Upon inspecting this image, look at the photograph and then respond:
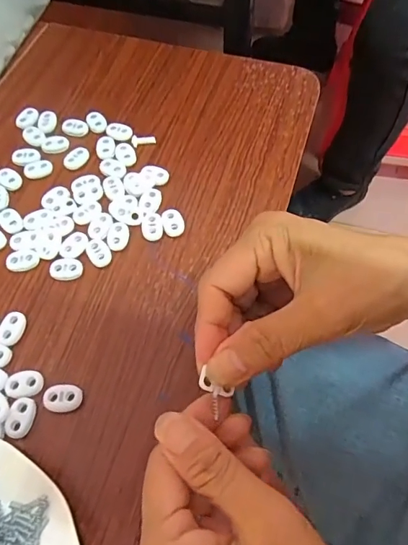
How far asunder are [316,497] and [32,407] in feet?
0.819

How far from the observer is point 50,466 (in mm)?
248

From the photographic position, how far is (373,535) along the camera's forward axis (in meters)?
0.350

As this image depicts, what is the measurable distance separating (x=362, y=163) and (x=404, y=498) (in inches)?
22.23

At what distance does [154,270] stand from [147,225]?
0.116 ft

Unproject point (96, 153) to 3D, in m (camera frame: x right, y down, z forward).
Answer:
(-0.090, -0.099, 0.361)

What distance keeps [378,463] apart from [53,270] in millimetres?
298

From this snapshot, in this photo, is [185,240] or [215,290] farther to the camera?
[185,240]

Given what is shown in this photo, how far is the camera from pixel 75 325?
0.292 m

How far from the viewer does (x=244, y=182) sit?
0.346m

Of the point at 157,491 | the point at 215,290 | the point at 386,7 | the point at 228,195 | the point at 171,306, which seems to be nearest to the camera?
the point at 157,491

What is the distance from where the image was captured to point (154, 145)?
364 mm

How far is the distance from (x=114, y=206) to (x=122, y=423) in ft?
0.507

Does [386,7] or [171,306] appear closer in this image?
[171,306]

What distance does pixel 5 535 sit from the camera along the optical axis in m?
0.219

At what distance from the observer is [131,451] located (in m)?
0.256

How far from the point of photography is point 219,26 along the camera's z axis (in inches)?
20.83

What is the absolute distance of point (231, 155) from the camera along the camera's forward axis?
0.356 m

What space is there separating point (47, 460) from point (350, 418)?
25.7 cm

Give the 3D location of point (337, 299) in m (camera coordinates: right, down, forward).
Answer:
(0.059, 0.012, 0.197)

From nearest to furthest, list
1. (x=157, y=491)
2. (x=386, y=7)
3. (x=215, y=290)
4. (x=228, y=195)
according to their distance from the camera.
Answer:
(x=157, y=491) < (x=215, y=290) < (x=228, y=195) < (x=386, y=7)

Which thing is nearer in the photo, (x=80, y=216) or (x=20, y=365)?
(x=20, y=365)

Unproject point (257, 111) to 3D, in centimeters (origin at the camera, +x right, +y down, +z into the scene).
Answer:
(4.7, -14.2, 38.6)
